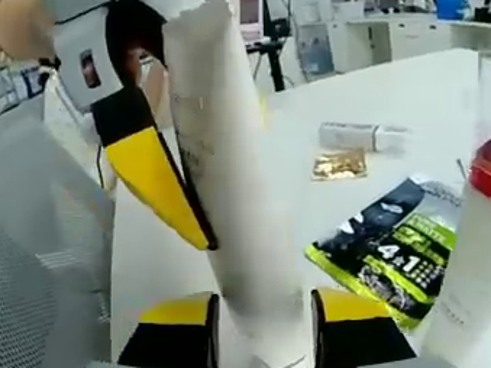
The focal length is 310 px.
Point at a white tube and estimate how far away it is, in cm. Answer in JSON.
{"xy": [213, 92], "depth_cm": 8.1}
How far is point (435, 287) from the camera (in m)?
0.18
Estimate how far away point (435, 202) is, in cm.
25.6
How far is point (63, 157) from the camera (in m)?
0.36
